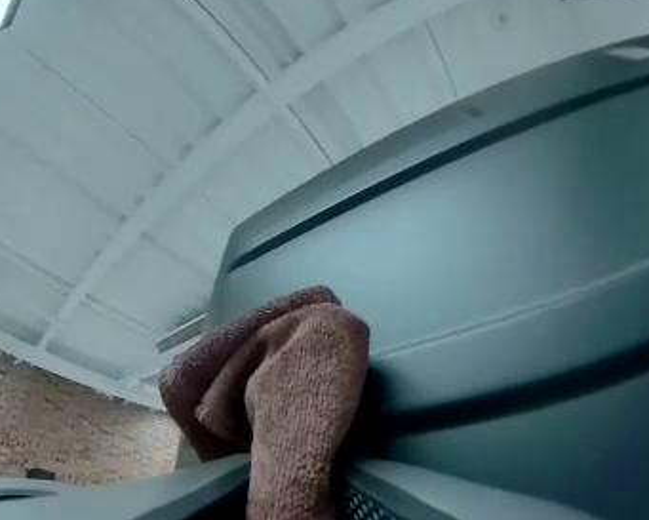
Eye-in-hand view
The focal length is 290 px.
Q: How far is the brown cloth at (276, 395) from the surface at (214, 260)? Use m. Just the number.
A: 2.09
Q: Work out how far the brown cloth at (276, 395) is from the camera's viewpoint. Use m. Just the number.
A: 0.09
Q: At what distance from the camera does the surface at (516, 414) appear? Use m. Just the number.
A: 0.07
